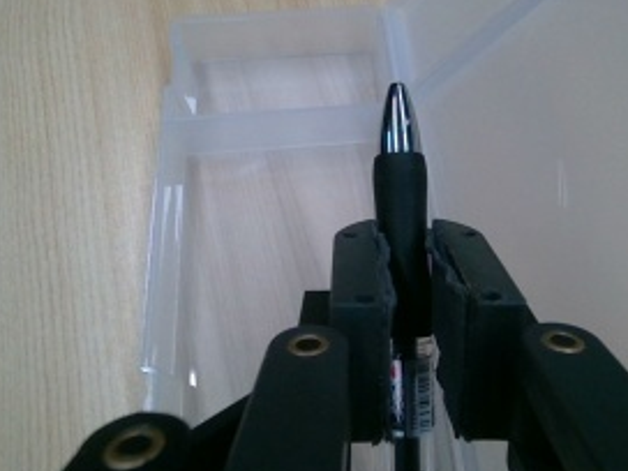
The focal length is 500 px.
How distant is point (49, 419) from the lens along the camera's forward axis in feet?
0.462

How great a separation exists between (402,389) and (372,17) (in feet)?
0.502

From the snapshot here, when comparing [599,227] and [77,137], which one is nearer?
[599,227]

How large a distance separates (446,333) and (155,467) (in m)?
0.047

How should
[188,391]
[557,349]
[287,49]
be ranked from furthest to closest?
1. [287,49]
2. [188,391]
3. [557,349]

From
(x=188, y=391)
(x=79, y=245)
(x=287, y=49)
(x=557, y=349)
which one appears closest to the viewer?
(x=557, y=349)

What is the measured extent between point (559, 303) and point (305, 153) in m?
0.093

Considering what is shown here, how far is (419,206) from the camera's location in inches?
3.69

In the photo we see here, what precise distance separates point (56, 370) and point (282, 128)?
0.100 meters

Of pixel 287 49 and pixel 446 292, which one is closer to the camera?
pixel 446 292

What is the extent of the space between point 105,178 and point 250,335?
73mm

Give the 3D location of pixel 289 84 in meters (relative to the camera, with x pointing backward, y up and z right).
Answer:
(-0.182, 0.055, -0.008)

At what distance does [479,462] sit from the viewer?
0.353 ft

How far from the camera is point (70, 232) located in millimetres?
163

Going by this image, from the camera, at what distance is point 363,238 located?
92 mm

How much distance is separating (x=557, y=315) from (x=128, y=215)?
13.5 cm

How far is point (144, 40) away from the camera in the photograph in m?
0.194

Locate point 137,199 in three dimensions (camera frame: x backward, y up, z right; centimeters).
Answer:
(-16.6, 1.2, -5.6)

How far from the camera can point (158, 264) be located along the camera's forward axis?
0.157 meters

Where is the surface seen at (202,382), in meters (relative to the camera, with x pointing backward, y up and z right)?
(-0.141, -0.040, -0.030)

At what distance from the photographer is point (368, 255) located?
0.285 feet

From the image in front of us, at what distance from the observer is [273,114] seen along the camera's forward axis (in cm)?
17.7

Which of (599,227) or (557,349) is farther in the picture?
(599,227)
